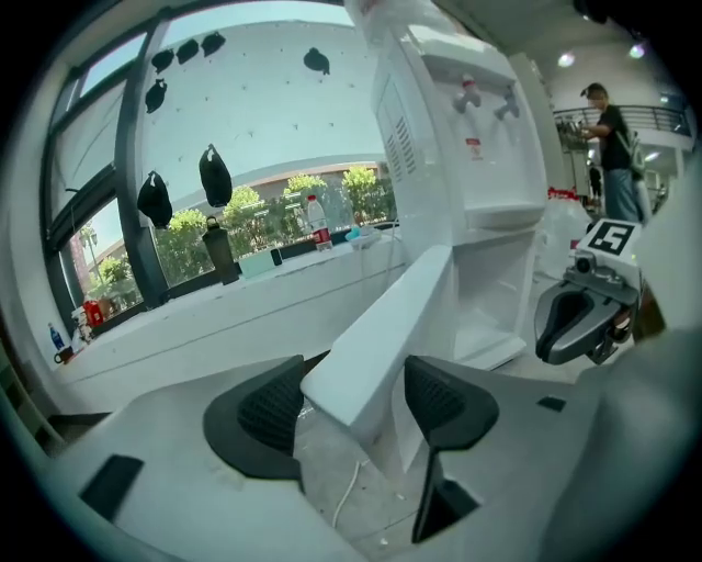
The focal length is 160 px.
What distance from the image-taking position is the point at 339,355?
91 mm

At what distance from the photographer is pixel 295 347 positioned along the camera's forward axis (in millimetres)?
457

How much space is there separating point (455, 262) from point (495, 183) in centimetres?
18.0

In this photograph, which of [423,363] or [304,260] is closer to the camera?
[423,363]

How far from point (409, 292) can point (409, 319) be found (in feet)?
0.104

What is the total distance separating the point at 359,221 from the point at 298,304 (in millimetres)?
583

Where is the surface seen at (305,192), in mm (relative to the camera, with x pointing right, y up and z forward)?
(-231, 404, 702)

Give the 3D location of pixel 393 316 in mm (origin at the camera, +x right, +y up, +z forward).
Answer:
(26, -26, 111)

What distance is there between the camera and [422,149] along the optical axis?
0.237 meters

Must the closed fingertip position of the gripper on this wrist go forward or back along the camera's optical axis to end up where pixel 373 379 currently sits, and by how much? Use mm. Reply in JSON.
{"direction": "back", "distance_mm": 37}

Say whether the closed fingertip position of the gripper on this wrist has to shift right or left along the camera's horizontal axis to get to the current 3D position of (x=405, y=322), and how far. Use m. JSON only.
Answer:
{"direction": "right", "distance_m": 0.025}

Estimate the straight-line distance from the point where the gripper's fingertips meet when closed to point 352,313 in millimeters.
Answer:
407

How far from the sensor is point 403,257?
549 millimetres

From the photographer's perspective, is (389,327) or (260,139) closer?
(389,327)

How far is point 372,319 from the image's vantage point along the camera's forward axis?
0.112 metres

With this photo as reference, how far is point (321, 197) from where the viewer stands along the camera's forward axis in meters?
0.740

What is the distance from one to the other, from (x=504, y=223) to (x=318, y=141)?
0.835 m

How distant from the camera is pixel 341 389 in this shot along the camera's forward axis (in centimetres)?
7.0

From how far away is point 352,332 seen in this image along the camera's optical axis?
106 millimetres

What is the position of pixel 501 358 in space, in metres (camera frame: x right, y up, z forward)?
(0.429, -0.232, 0.363)

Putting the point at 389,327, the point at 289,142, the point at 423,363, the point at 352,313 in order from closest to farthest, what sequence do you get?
the point at 423,363, the point at 389,327, the point at 352,313, the point at 289,142

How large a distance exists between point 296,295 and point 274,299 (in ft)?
0.194

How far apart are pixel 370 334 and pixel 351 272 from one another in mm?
389

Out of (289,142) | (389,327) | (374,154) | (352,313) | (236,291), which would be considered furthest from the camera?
(374,154)

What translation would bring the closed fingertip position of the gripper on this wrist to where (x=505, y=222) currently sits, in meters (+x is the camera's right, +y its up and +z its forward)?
(0.251, 0.152, 0.110)

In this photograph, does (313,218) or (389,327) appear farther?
(313,218)

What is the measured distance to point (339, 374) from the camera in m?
0.077
